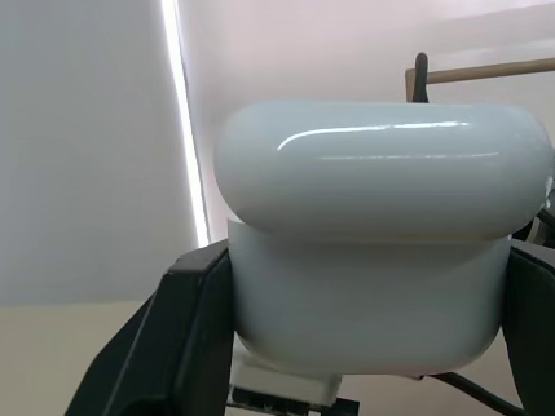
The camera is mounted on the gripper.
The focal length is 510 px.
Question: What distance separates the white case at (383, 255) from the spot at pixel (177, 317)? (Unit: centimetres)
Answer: 3.5 cm.

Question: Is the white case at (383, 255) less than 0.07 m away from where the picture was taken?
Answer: No.

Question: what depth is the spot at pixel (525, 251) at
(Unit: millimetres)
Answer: 85 mm.

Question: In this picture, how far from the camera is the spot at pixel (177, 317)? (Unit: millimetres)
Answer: 71 mm.

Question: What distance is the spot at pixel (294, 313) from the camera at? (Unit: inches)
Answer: 3.5 in.

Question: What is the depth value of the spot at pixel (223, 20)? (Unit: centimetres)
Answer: 104.9 cm.

